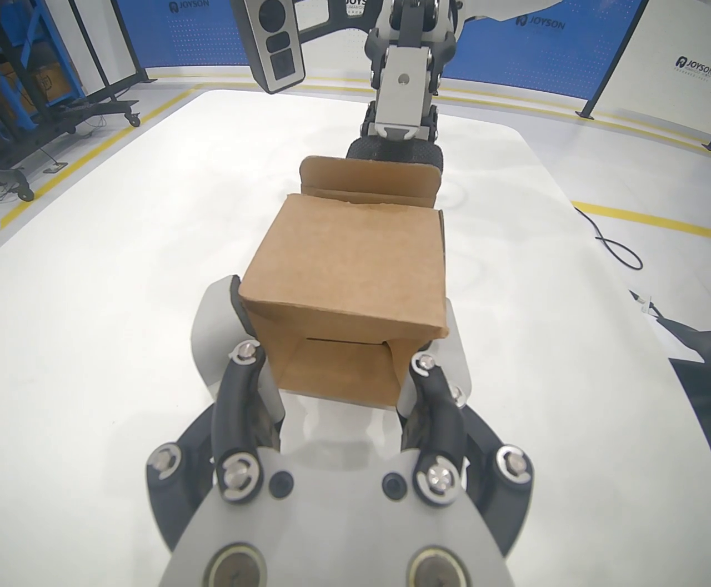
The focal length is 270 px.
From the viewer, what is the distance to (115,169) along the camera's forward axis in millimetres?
308

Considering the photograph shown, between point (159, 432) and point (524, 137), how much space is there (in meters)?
2.646

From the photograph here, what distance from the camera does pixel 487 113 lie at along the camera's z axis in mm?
2191

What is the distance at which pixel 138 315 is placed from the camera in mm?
188

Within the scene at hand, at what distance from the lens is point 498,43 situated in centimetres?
210.5

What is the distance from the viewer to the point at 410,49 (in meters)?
0.124

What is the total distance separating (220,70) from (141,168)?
319.1 centimetres

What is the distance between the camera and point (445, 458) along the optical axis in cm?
6.4

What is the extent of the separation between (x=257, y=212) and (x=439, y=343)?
0.759 feet

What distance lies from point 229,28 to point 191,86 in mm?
633

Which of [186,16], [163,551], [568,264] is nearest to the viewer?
[163,551]

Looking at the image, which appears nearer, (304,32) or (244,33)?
(244,33)

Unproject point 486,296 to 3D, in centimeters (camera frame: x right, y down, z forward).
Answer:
(12.3, -0.2, 21.9)

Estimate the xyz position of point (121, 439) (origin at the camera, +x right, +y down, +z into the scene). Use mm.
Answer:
(-120, 78, 139)

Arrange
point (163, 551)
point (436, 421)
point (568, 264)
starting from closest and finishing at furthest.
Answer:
point (436, 421)
point (163, 551)
point (568, 264)

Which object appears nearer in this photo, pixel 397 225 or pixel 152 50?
pixel 397 225

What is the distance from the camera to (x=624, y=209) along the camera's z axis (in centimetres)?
137.8

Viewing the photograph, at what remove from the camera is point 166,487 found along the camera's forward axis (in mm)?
64

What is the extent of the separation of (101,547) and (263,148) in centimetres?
40.3

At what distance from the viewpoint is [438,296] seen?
105 mm

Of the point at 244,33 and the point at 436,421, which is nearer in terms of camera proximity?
the point at 436,421

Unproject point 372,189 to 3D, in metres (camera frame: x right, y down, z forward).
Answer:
(0.017, -0.055, 0.133)

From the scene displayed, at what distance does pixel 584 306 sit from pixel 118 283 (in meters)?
0.387
